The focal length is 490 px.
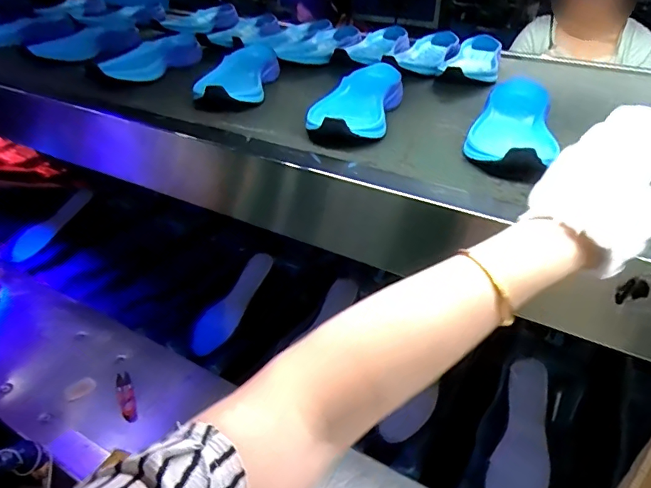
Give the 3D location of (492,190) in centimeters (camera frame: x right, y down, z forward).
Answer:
(17.0, -5.5, 49.8)

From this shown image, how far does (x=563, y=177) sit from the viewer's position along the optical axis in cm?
38.5

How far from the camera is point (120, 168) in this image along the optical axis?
1.027 meters

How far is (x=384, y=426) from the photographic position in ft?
2.555

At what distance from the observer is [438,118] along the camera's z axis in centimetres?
71.8

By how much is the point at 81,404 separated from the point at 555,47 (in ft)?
4.823

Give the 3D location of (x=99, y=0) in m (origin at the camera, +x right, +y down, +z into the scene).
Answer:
(-0.750, -0.809, 1.623)

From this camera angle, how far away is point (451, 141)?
0.621m

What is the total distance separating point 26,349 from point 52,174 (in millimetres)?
1054

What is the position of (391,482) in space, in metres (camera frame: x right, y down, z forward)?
(0.090, 0.327, 0.670)

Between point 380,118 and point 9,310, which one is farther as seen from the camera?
point 9,310

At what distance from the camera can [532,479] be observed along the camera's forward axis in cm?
70.0

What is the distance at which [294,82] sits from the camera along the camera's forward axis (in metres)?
0.857

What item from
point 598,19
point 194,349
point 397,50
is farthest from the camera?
point 598,19

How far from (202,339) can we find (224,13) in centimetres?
86.8

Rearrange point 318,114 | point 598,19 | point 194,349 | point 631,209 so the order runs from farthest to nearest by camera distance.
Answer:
point 598,19 → point 194,349 → point 318,114 → point 631,209

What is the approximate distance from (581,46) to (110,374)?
56.64 inches

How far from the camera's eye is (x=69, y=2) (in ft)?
4.548

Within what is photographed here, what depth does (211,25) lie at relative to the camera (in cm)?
130.8

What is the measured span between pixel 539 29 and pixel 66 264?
1.475m

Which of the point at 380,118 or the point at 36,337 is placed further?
the point at 36,337

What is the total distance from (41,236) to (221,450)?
1.231 m
